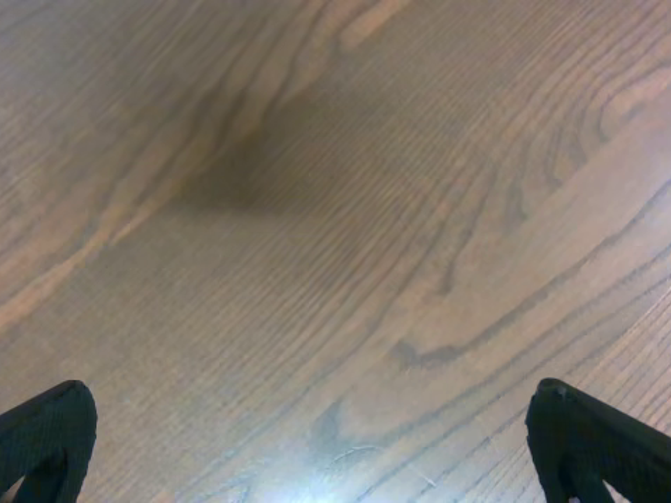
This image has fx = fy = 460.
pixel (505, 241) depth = 32.3 cm
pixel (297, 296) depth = 30.8 cm
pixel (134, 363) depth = 29.4 cm
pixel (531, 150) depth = 33.9 cm
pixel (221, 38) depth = 34.8 cm
